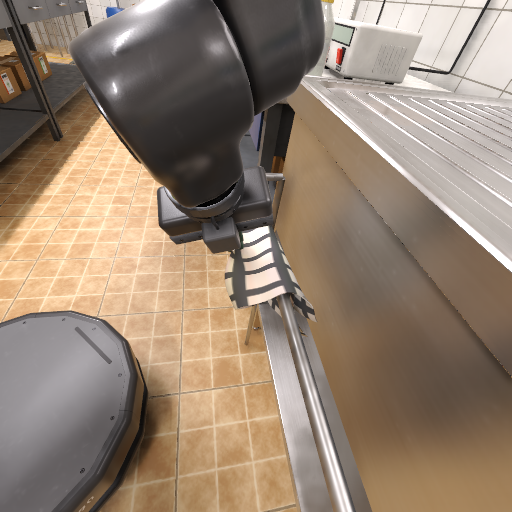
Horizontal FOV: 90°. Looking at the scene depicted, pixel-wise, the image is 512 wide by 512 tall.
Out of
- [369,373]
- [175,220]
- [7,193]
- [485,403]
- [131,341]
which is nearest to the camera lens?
[485,403]

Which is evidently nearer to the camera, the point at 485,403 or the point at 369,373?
the point at 485,403

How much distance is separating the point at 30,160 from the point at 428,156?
2394 mm

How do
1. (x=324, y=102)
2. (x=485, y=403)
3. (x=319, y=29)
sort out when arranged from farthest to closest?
(x=324, y=102), (x=485, y=403), (x=319, y=29)

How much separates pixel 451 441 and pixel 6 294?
1.470 metres

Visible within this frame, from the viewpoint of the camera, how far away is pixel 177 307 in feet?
3.681

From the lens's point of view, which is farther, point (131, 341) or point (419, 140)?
point (131, 341)

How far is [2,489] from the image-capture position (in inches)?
19.85

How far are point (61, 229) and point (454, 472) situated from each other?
5.557ft

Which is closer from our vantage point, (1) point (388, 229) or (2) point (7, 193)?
(1) point (388, 229)

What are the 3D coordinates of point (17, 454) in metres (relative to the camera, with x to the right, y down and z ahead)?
(-0.505, 0.420, 0.542)

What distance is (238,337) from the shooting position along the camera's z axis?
41.70 inches

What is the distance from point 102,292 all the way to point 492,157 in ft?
4.238

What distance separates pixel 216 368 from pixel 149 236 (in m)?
0.821

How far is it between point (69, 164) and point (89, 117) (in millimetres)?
950

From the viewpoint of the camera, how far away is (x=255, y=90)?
14.3cm

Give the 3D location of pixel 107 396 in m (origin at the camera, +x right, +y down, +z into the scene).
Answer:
(-0.369, 0.349, 0.637)

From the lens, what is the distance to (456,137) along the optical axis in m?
0.341

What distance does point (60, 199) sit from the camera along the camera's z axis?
1.538m

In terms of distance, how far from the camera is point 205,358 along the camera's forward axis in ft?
3.221

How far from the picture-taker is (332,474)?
19.2 centimetres

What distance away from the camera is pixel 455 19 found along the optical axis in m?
0.799

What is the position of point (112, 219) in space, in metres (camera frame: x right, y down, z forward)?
(-0.823, -0.209, 1.470)
